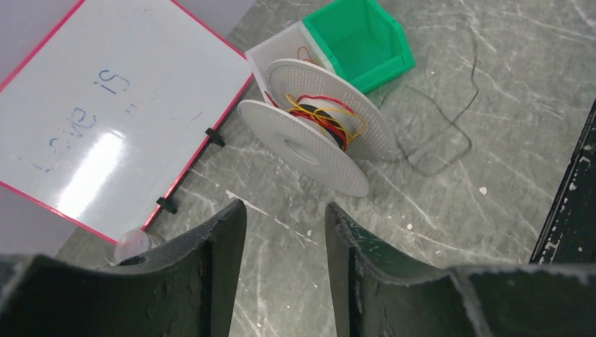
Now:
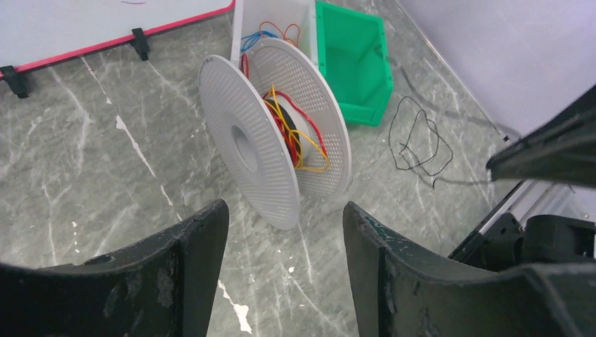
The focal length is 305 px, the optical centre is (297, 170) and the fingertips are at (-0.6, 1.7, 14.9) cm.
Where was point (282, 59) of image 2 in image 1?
[283, 73]
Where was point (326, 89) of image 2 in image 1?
[318, 69]
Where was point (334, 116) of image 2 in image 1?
[335, 82]
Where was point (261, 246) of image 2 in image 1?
[372, 221]
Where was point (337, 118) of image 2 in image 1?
[338, 81]
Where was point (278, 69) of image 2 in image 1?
[287, 82]
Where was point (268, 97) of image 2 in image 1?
[292, 105]
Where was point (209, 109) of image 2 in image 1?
[268, 143]
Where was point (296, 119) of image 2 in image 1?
[317, 104]
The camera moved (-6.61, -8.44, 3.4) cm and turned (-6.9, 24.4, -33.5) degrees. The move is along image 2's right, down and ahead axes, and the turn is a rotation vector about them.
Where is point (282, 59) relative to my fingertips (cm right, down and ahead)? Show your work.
Match in image 1: (283, 73)
Lens distortion: small
With the camera's turn undone = (283, 73) rotated by (6.9, -24.4, 33.5) degrees = (224, -7)
Parallax in y = -7 - 59 = -66 px
Pixels from centre = -7 - 170 = -177 px
Depth = (focal length * move down - pixels from centre * move ahead) / parallax = (305 * (-8.44) - (-177) * 3.4) / (-66) = (-2574.2 - (-601.8)) / (-66) = -1972.4 / (-66) = 29.9 cm
Right of the camera = (x - centre x) * depth / focal length = (282 - 297) * 29.9 / 305 = -1.5 cm
Down from the camera = (y - centre y) * depth / focal length = (59 - 170) * 29.9 / 305 = -10.9 cm
Offset = (right, down, depth) - fingertips = (-1.5, -10.9, 29.9) - (-0.6, 1.7, 14.9) = (-0.9, -12.6, 15.0) cm
Would the fingertips close on that exact spot? no
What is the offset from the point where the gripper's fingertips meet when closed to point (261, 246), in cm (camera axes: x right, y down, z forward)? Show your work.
Match in image 1: (372, 221)
Lens distortion: small
With the camera's turn undone = (372, 221) rotated by (6.9, -24.4, 33.5) degrees = (217, 181)
Parallax in y = 181 - 246 = -65 px
Pixels from centre = 181 - 170 = 11 px
Depth = (focal length * move down - pixels from centre * move ahead) / parallax = (305 * (-8.44) - 11 * 3.4) / (-65) = (-2574.2 - 37.4) / (-65) = -2611.6 / (-65) = 40.2 cm
Right of the camera = (x - centre x) * depth / focal length = (261 - 297) * 40.2 / 305 = -4.7 cm
Down from the camera = (y - centre y) * depth / focal length = (246 - 170) * 40.2 / 305 = 10.0 cm
Offset = (right, down, depth) - fingertips = (-4.7, 10.0, 40.2) - (-0.6, 1.7, 14.9) = (-4.1, 8.3, 25.3) cm
Would the fingertips close on that exact spot? no
